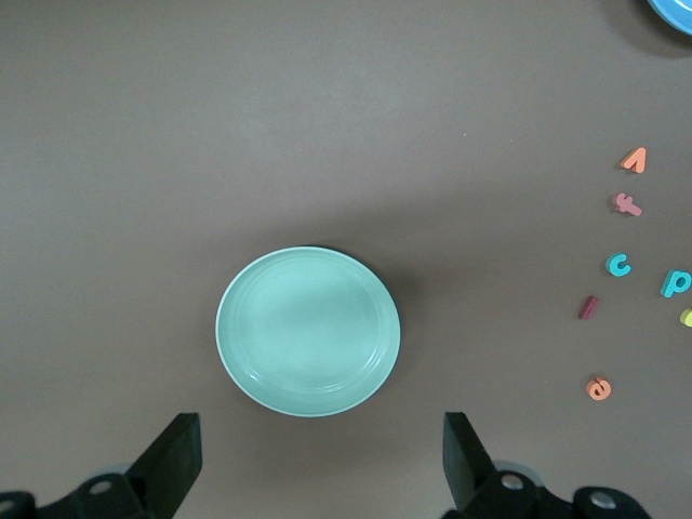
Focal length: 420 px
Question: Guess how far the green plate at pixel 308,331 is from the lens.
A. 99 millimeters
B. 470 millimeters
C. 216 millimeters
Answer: B

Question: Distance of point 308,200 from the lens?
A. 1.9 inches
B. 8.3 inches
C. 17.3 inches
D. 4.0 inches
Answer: C

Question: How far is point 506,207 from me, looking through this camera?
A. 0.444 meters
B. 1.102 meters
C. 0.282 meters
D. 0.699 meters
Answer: A

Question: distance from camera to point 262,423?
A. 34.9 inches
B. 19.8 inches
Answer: B

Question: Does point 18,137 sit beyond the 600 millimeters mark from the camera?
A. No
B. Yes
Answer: A

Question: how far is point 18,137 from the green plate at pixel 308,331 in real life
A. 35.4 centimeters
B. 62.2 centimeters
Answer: A

